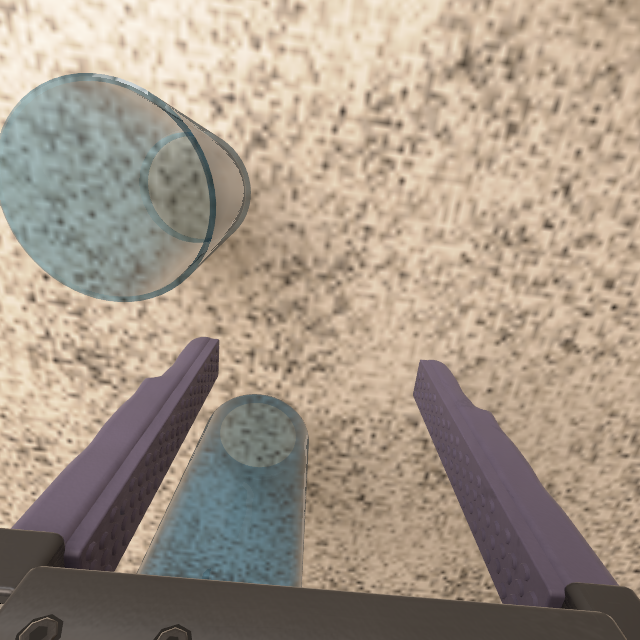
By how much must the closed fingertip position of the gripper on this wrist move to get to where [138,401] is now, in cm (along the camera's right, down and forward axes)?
(-5.0, 0.3, -5.4)

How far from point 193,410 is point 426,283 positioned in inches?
6.32

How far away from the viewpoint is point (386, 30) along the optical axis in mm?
200

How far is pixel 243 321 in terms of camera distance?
25.0 centimetres

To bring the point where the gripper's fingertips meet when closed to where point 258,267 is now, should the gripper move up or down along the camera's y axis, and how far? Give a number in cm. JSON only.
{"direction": "up", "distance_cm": 5.0}

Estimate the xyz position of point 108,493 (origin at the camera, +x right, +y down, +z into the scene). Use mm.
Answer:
(-42, 35, 81)

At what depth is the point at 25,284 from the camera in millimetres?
243

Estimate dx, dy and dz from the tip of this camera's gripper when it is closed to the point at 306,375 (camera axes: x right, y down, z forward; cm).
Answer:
(-0.8, 1.6, 9.5)

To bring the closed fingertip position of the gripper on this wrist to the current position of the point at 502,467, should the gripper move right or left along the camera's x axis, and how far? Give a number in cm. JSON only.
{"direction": "right", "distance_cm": 4.6}

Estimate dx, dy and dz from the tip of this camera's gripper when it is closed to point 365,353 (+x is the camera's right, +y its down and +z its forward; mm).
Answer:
(29, 2, 90)

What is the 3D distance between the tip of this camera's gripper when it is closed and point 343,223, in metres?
0.099

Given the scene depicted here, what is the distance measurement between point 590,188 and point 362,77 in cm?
13.8

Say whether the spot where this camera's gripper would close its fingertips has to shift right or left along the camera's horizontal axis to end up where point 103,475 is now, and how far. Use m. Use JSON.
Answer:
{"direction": "left", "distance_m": 0.044}

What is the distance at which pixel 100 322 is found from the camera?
25.1cm

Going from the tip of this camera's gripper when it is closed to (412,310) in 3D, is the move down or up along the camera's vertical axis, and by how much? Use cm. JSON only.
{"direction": "up", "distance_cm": 2.5}

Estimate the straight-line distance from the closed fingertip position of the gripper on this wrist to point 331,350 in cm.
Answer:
9.0

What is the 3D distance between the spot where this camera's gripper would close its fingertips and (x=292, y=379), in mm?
100

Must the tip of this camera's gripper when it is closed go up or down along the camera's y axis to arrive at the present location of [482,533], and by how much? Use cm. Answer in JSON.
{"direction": "down", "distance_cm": 3.1}

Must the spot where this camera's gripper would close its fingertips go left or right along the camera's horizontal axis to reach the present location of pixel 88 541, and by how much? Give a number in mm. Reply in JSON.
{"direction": "left", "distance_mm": 40}

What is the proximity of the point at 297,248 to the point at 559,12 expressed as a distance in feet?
0.566
